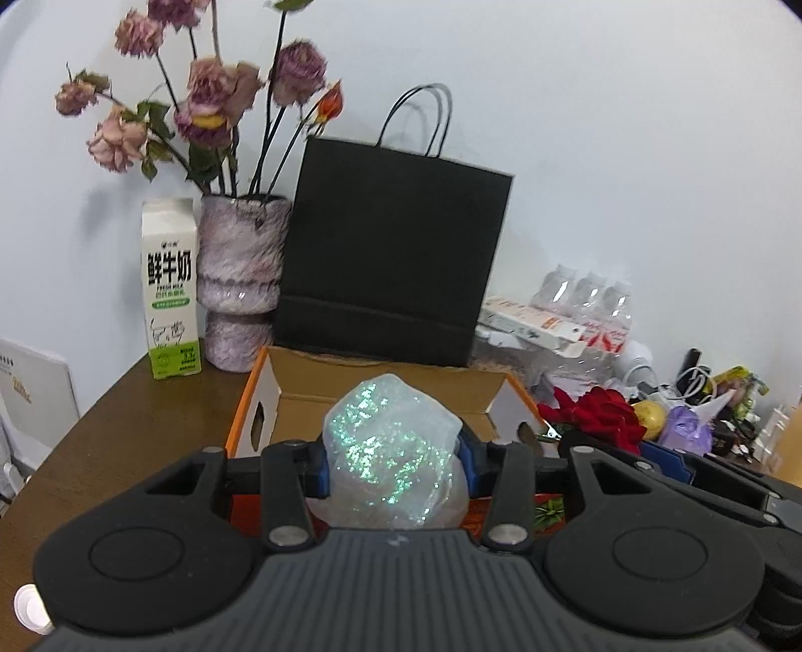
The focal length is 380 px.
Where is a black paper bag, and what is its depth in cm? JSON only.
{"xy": [394, 236], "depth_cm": 44.2}
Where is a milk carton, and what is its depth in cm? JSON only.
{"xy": [168, 222], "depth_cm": 38.4}
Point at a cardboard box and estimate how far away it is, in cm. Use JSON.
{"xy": [290, 390], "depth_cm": 47.3}
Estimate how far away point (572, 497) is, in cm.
8.2
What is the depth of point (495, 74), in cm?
45.5
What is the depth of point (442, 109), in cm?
47.9
